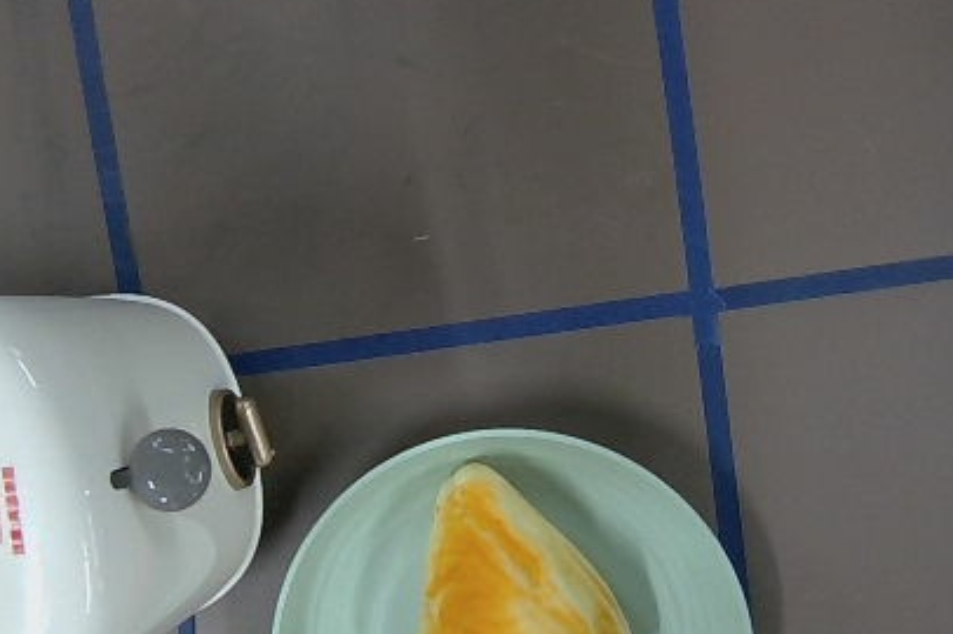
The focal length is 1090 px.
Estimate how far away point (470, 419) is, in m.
0.465
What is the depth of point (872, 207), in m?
0.447
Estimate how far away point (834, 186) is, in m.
0.447
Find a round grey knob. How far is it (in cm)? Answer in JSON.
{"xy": [167, 475], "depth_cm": 32.1}
